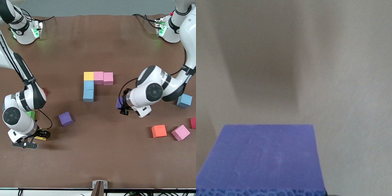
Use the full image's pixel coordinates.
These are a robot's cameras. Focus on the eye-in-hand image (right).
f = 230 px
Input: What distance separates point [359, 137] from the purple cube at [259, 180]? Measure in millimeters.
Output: About 165 mm, straight-line.
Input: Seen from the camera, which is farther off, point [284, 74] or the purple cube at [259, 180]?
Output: Point [284, 74] is more distant.
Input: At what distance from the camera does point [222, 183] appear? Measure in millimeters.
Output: Looks like 100 mm.
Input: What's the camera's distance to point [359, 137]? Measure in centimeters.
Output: It's about 24.3 cm away.
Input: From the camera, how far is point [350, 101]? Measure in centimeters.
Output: It's about 22.9 cm away.
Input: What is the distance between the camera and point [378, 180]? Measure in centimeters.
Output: Point [378, 180] sits about 26.2 cm away.
